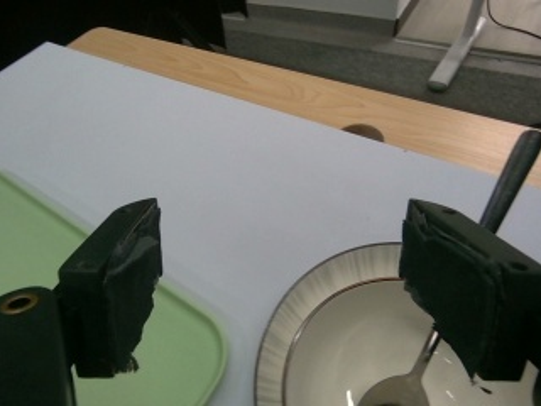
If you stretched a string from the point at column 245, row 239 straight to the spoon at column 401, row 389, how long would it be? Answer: approximately 0.157 metres
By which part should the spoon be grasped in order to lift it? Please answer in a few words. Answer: By its dark handle
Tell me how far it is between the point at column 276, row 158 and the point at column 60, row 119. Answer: approximately 0.294 metres
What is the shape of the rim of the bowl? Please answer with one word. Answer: Round
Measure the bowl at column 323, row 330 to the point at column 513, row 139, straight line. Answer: approximately 0.295 metres
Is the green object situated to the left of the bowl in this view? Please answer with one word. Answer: Yes
